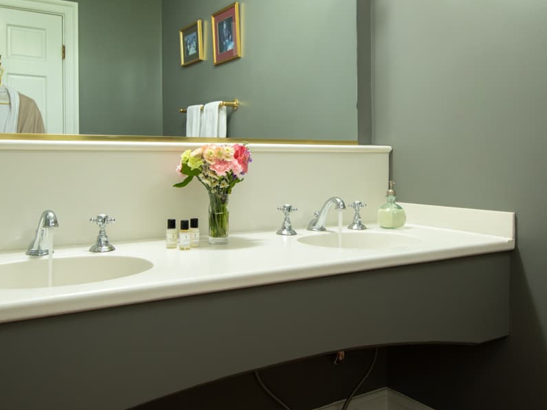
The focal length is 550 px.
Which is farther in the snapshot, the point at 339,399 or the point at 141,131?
the point at 339,399

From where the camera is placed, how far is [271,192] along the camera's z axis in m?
1.83

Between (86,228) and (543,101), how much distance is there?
1.31 meters

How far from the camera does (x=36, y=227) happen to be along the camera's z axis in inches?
56.4

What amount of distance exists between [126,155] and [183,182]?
182 millimetres

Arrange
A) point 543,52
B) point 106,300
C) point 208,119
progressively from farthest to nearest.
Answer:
point 208,119, point 543,52, point 106,300

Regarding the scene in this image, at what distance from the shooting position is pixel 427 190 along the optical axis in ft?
6.26

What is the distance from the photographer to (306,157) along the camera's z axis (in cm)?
189

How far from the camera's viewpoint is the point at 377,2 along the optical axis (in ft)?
6.67

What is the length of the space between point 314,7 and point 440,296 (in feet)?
3.72

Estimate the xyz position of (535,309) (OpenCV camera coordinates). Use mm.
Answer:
(744, 294, 1597)

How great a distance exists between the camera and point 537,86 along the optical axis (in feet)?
5.01

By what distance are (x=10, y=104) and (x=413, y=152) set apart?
131 centimetres

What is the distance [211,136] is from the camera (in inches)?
70.3

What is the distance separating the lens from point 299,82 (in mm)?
1965

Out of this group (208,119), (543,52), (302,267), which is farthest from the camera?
(208,119)

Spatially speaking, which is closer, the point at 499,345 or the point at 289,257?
the point at 289,257

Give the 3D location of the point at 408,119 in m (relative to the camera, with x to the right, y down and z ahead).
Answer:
(0.48, -0.31, 1.96)

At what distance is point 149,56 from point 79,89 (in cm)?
25

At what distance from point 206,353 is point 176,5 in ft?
3.67

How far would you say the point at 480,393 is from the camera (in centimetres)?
178

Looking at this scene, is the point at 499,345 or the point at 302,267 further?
the point at 499,345

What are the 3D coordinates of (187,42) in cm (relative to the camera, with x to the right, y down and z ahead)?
(-28, -53, 174)
